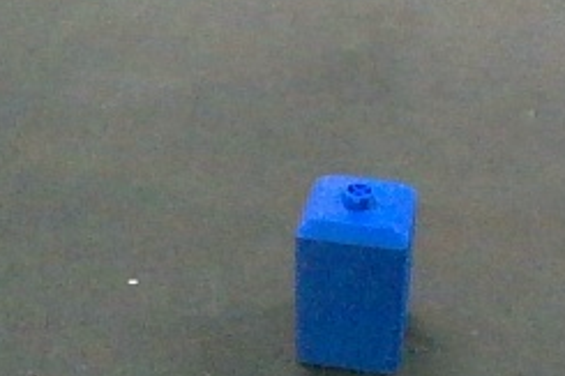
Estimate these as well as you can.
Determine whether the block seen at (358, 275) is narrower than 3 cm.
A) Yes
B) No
B
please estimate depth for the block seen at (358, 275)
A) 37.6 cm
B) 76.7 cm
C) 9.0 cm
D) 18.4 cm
A
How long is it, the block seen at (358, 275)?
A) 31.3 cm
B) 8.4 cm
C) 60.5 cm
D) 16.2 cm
B
